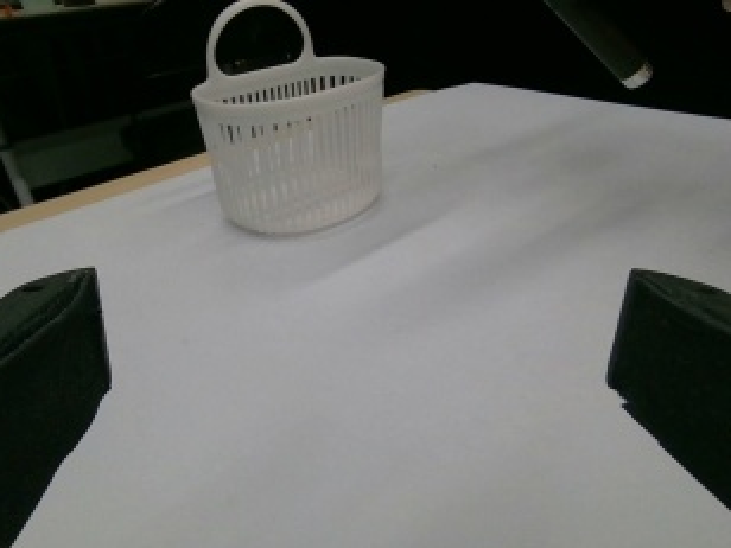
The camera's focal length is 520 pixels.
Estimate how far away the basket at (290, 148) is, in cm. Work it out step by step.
Actual span ~ 12.3 cm
Opposite edges: (198, 117), (380, 117)
Span in pixels = 380 - 198 = 182 px
Depth = focal length * actual span / span in pixels = 520 * 12.3 / 182 = 35.1 cm
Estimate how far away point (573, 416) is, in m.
0.216
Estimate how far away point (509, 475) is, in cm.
19.4
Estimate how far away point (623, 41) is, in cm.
32.8
